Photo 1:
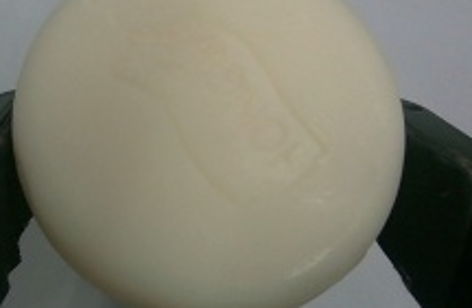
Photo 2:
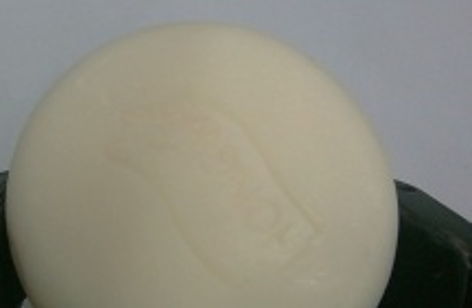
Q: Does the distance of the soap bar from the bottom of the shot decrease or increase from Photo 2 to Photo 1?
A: Increase.
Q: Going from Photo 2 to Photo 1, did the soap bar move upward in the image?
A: Yes.
